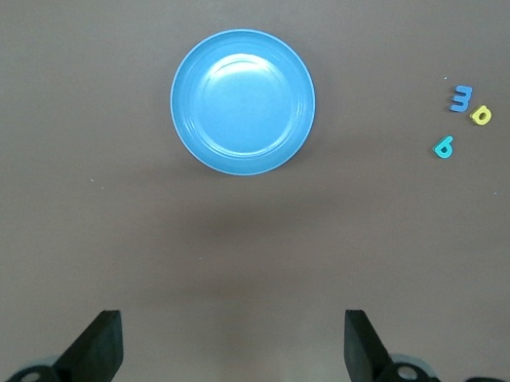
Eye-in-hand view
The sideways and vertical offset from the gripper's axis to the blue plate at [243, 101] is 1.2 cm to the left and 13.4 cm up.
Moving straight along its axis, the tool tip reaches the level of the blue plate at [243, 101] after 38.2 cm.
